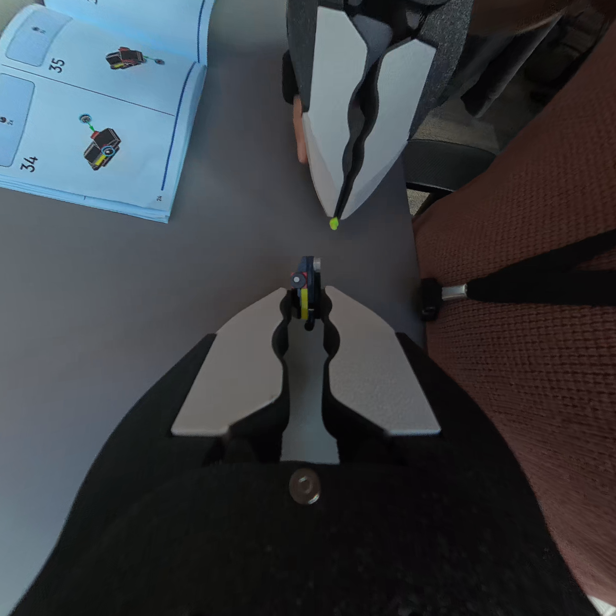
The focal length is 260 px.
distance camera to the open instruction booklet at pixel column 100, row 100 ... 6.3 inches
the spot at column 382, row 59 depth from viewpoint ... 5.1 inches
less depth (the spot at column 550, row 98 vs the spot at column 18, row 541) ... the spot at column 18, row 541
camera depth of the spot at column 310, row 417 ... 6.4 inches
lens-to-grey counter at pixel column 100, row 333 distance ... 5.6 inches
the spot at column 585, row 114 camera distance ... 5.3 inches
